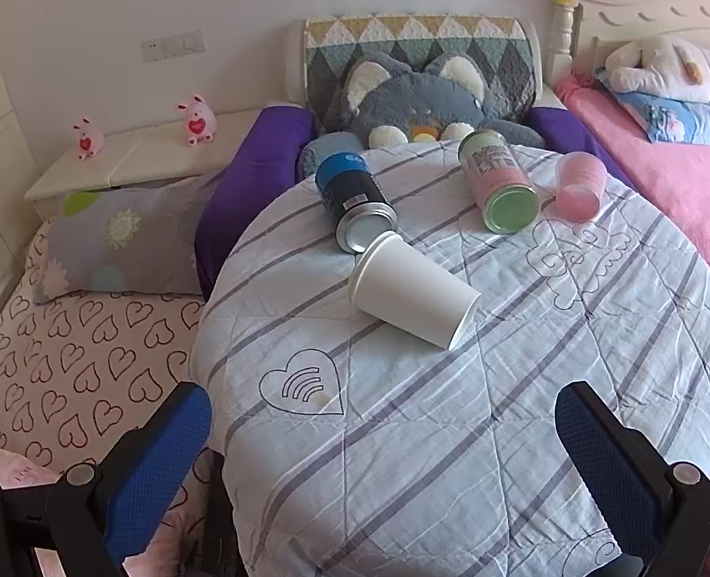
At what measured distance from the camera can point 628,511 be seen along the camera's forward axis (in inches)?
2.58

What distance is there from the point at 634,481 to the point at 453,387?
0.803 feet

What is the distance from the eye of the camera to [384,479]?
26.1 cm

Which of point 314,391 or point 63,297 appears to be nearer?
point 314,391

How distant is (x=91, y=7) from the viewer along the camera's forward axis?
3.371 feet

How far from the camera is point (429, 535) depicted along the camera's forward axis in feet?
0.76

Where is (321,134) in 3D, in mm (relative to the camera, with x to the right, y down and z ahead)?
(-97, -424, 1101)

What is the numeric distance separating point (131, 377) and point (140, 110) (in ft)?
3.44

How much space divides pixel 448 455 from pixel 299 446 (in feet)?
0.34

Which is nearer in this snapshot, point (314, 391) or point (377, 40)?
point (314, 391)

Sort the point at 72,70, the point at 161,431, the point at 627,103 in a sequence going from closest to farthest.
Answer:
the point at 161,431
the point at 627,103
the point at 72,70

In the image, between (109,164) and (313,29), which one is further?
(109,164)

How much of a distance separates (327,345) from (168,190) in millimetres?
930

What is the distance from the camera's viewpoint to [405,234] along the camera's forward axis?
440 millimetres

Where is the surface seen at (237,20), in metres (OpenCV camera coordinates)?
(-0.397, -0.855, 1.108)

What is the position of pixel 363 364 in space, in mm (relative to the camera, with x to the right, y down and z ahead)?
(6, 61, 328)

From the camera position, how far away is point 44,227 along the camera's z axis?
1194 mm

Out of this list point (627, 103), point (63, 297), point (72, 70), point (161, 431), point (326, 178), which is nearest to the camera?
point (161, 431)

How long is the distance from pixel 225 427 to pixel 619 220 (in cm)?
47.7

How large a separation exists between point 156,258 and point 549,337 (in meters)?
0.94

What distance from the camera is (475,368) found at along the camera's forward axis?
0.32 metres

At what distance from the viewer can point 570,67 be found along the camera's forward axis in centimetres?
108.5

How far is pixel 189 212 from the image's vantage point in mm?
982
